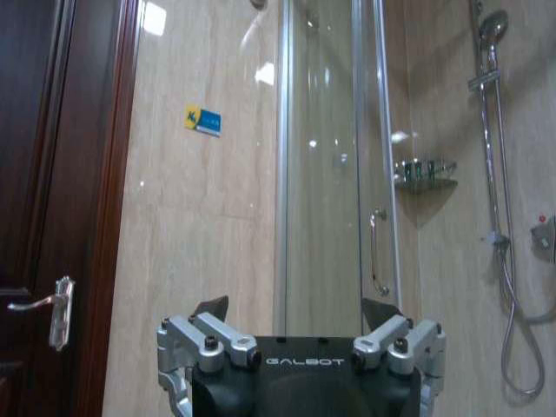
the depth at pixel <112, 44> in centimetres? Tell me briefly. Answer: About 88.3 centimeters from the camera.
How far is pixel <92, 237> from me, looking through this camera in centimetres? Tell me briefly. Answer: Depth: 79.5 centimeters.
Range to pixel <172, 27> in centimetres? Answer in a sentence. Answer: Pixel <172, 27> sits about 96.0 centimeters away.
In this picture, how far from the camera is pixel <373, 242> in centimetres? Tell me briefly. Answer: About 69.5 centimeters from the camera.
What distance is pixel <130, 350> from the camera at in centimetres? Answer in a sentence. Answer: The camera is 78.4 centimeters from pixel <130, 350>.
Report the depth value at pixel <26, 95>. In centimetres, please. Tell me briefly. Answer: 81.6 centimeters or so.
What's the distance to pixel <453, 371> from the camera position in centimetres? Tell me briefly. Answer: Approximately 127.7 centimeters.
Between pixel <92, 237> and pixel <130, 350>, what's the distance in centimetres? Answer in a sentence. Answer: The distance is about 26.5 centimeters.
